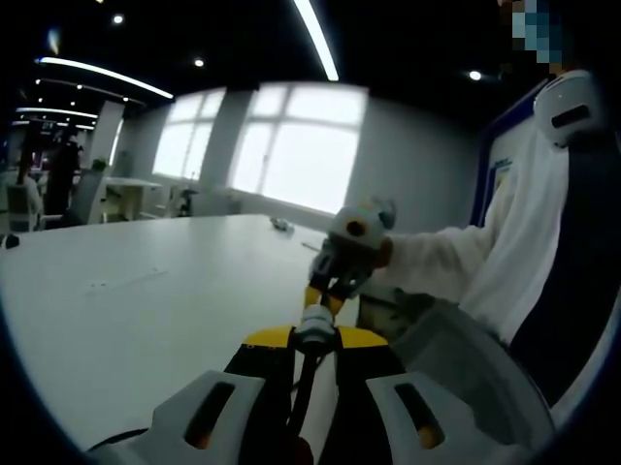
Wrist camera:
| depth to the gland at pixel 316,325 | 0.10 meters |
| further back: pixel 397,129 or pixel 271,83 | pixel 271,83 |
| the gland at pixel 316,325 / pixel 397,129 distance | 2.59 meters |
